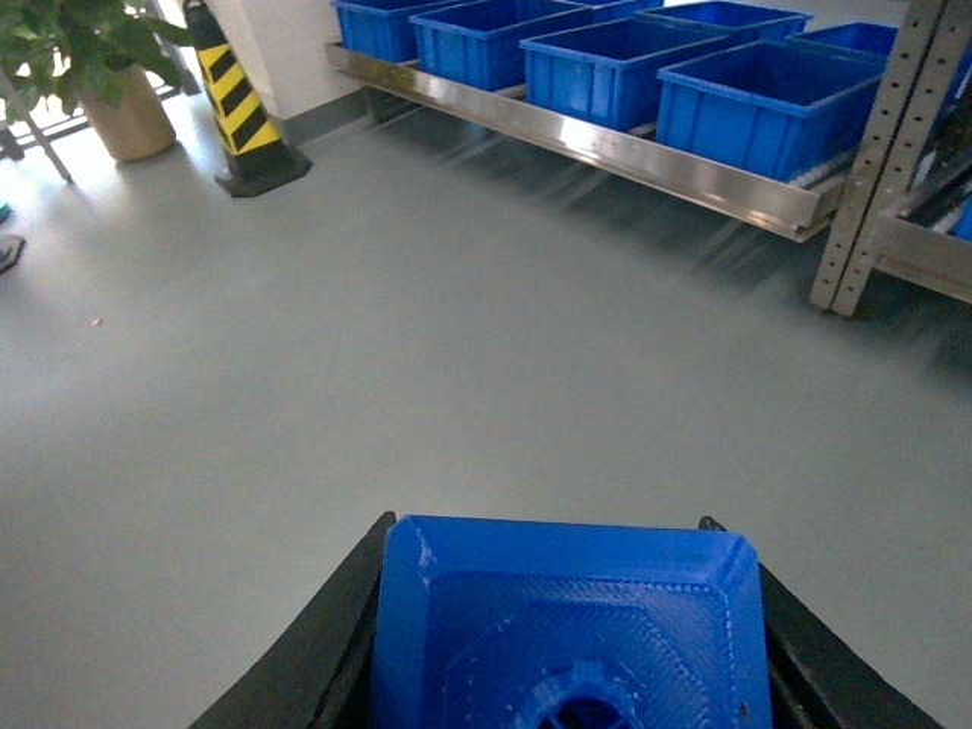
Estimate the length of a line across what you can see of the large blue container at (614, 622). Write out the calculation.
Physical size ≈ 4.1 cm
Opposite edges: (378, 622), (763, 622)
Apparent size = 763 − 378 = 385 px
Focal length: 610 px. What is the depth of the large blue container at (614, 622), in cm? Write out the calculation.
Depth = focal length × physical size ÷ apparent size = 610 × 4.1 ÷ 385 = 6.5 cm
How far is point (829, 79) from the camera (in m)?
1.501
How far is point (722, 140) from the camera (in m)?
1.314
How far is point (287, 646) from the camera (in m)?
0.071
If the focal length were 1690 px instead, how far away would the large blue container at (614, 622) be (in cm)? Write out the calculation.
Depth = focal length × physical size ÷ apparent size = 1690 × 4.1 ÷ 385 = 18.0 cm
